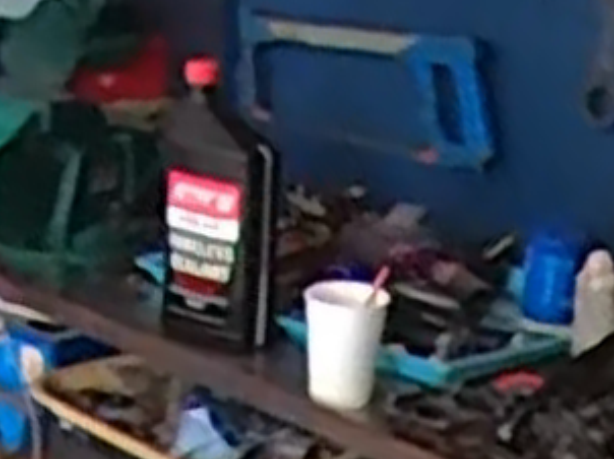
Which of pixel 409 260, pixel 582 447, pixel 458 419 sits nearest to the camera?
pixel 582 447

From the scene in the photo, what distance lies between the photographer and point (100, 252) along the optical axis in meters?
1.737

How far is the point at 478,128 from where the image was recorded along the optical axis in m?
1.718

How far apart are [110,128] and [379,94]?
1.000 feet

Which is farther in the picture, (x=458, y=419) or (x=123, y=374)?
(x=123, y=374)

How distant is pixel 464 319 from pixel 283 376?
0.203m

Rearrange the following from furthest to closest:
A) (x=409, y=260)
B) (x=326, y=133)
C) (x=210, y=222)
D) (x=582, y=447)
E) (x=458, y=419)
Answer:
(x=326, y=133)
(x=409, y=260)
(x=210, y=222)
(x=458, y=419)
(x=582, y=447)

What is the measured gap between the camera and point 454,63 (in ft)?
5.739

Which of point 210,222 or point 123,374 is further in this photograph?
point 123,374

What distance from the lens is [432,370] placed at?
4.681ft

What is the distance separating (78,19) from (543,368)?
912 mm

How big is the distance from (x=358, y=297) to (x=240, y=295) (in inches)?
7.47

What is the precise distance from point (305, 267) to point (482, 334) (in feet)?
0.869

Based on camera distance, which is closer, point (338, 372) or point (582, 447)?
point (582, 447)

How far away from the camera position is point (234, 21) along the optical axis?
204.6 centimetres

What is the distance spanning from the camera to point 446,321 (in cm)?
149.7

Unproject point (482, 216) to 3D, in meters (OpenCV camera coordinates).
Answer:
(0.186, -0.014, 1.682)

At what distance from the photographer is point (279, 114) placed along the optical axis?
195.4 cm

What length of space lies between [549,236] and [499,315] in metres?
0.105

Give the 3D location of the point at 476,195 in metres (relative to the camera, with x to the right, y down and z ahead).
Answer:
(0.182, -0.036, 1.702)

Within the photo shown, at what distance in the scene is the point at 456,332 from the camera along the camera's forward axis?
1.475m

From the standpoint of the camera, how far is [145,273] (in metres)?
1.748

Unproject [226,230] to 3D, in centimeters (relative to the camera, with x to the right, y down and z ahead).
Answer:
(-7.5, 0.1, 150.7)
